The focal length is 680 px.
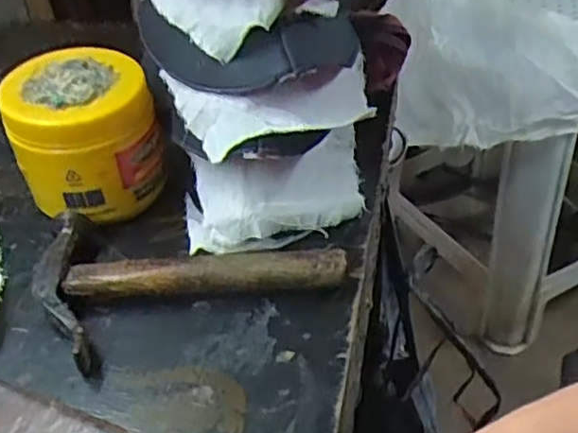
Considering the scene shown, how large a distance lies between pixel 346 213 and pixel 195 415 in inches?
6.61

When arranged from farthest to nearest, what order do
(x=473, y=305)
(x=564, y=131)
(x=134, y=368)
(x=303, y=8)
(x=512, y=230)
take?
(x=473, y=305)
(x=512, y=230)
(x=564, y=131)
(x=303, y=8)
(x=134, y=368)

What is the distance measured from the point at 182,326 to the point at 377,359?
21.53 inches

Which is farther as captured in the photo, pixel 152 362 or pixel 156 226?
pixel 156 226

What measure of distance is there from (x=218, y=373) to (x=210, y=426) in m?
0.03

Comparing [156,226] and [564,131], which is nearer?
[156,226]

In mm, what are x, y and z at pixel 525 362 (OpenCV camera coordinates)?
(429, 265, 1230)

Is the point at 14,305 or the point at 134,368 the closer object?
the point at 134,368

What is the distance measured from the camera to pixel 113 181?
447mm

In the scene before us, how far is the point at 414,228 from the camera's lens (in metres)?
1.35

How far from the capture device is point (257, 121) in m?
0.39

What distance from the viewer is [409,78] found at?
1028 mm

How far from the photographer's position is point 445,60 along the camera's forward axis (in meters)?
1.03

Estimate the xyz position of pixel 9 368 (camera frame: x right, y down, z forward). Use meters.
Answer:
(-0.157, 0.085, 0.383)

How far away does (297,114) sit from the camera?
0.41 meters

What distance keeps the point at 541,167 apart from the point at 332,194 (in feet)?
2.21

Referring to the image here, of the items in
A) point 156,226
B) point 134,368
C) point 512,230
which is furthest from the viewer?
point 512,230

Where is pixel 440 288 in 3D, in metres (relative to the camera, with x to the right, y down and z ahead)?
(0.281, 0.134, 1.259)

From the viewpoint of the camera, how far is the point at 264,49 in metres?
0.40

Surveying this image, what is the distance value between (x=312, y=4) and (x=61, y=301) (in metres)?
0.23

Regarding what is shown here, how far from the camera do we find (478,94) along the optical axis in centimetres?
98.9

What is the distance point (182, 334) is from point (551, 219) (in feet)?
2.84

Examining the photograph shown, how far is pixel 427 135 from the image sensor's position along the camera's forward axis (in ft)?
3.42
